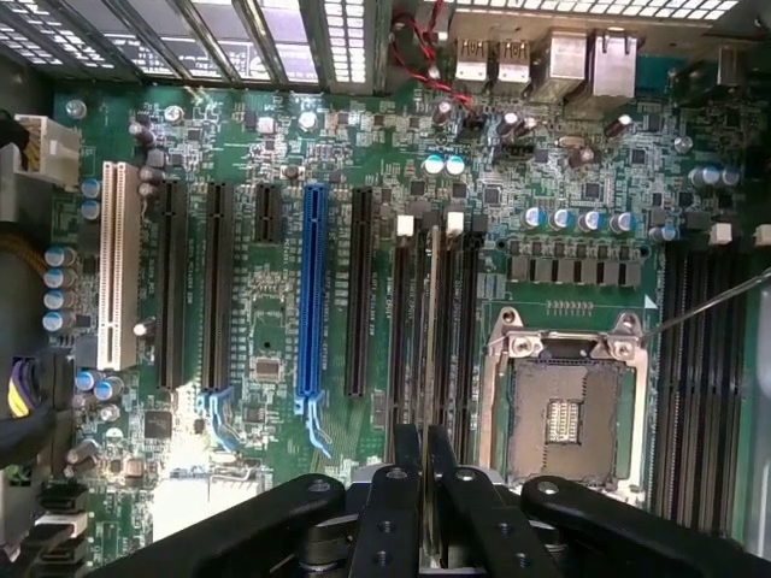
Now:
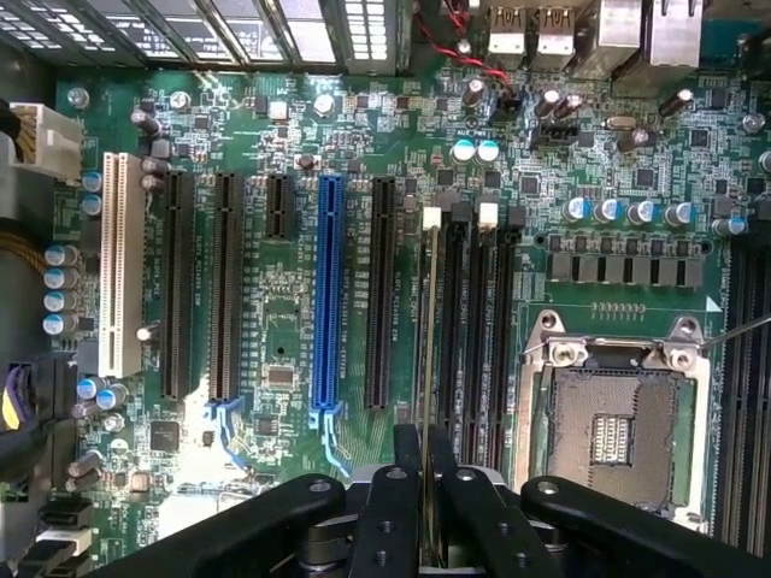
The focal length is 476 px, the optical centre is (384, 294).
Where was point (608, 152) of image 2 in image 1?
[561, 167]
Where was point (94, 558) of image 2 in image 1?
[90, 540]
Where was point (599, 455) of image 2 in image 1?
[553, 436]
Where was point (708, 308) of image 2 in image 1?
[646, 305]
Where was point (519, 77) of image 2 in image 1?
[483, 99]
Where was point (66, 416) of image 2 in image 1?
[65, 406]
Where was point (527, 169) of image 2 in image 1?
[489, 181]
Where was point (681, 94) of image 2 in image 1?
[621, 119]
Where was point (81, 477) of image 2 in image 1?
[78, 464]
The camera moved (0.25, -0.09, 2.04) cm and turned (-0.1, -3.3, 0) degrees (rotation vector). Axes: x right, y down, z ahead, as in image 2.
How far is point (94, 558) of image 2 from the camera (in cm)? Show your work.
Same point in image 1: (90, 540)
Lens distortion: small
Corrected for the turn = (90, 540) rotated by (0.1, 3.3, 0) degrees = (127, 531)
Parallax in x = 127 - 94 = 33 px
Pixels from centre = 127 - 384 = -257 px
Depth = (focal length * move right - pixels from centre * move ahead) / parallax = (476 * 0.25 - (-257) * 2.04) / 33 = (119 - (-524.28)) / 33 = 643.28 / 33 = 19.5 cm
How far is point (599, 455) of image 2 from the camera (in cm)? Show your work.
Same point in image 1: (553, 436)
Lens distortion: small
Corrected for the turn = (553, 436) rotated by (0.1, 3.3, 0) degrees = (584, 438)
Parallax in y = 438 - 455 = -17 px
Pixels from centre = 438 - 294 = 144 px
Depth = (focal length * move down - pixels from centre * move ahead) / parallax = (476 * (-0.09) - 144 * 2.04) / (-17) = (-42.84 - 293.76) / (-17) = -336.6 / (-17) = 19.8 cm
